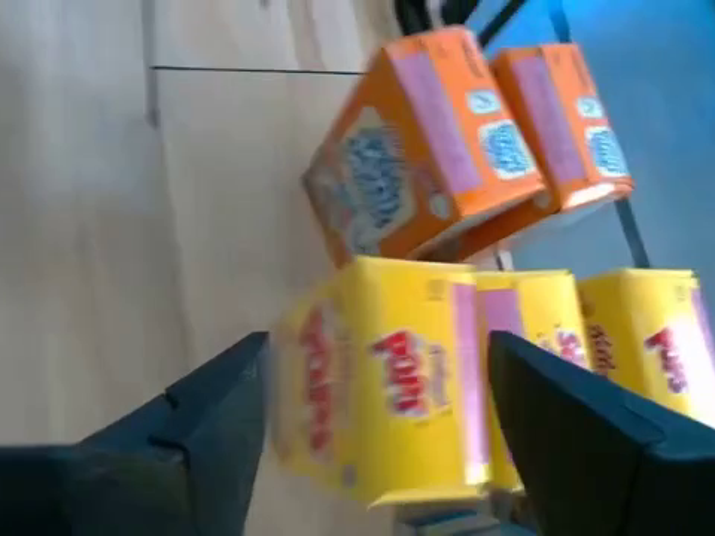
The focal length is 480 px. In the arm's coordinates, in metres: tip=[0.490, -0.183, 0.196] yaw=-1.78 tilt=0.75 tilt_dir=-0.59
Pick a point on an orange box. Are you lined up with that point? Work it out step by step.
Orange box: at (420, 168)
Going straight down, the gripper lands at: (324, 373)
Offset right in the picture: about 0.032 m
Offset up in the picture: about 0.073 m
Picture right, in the arm's axes = (cos(yaw), sin(yaw)) = (cos(-1.78), sin(-1.78)) = (-0.208, -0.978)
Picture up, in the arm's axes = (-sin(yaw), cos(yaw)) = (0.978, -0.208)
Move = offset right * picture right + offset up * picture up = 0.032 * (-0.208, -0.978) + 0.073 * (0.978, -0.208) = (0.065, -0.046) m
Target = tip + move = (0.490, -0.183) + (0.065, -0.046) = (0.555, -0.229) m
Length of the move = sqrt(0.065^2 + (-0.046)^2) = 0.080 m
Lined up (within 0.02 m)? 0.080 >= 0.02, so no
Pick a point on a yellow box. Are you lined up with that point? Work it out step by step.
Yellow box: at (528, 300)
Going straight down, the gripper lands at: (324, 373)
Offset right in the picture: about 0.066 m
Offset up in the picture: about 0.024 m
Picture right, in the arm's axes = (cos(yaw), sin(yaw)) = (cos(-1.78), sin(-1.78)) = (-0.208, -0.978)
Picture up, in the arm's axes = (-sin(yaw), cos(yaw)) = (0.978, -0.208)
Move = offset right * picture right + offset up * picture up = 0.066 * (-0.208, -0.978) + 0.024 * (0.978, -0.208) = (0.010, -0.070) m
Target = tip + move = (0.490, -0.183) + (0.010, -0.070) = (0.500, -0.253) m
Length of the move = sqrt(0.010^2 + (-0.070)^2) = 0.071 m
Lined up (within 0.02 m)? 0.071 >= 0.02, so no
